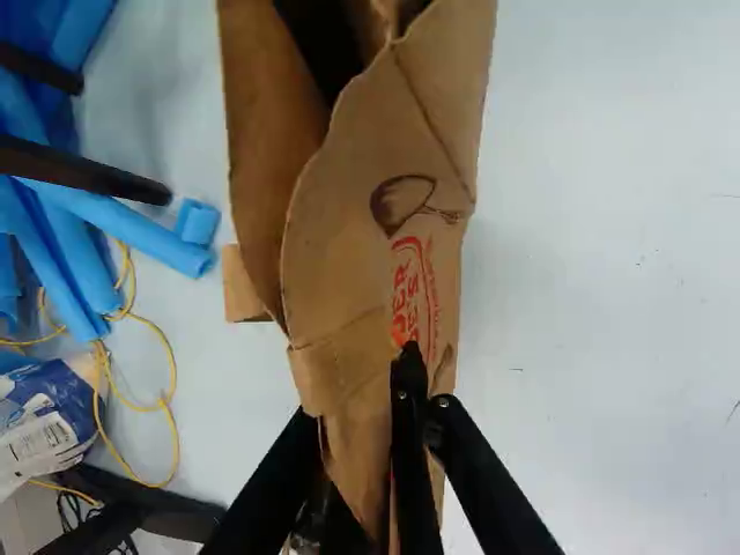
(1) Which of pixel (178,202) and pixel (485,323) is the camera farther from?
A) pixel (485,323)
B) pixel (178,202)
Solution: B
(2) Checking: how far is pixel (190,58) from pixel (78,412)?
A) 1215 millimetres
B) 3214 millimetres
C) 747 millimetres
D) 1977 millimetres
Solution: C
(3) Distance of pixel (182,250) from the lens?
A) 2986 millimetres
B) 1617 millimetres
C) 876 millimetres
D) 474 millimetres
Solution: D
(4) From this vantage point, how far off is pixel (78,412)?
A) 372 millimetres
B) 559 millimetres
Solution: B
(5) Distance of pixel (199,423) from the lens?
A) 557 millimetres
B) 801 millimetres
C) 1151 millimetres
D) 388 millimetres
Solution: A
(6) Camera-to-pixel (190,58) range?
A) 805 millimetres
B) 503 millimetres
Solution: B
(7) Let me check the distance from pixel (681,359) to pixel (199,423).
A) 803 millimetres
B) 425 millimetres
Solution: A
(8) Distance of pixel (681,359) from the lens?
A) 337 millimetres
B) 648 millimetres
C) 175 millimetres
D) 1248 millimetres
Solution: A
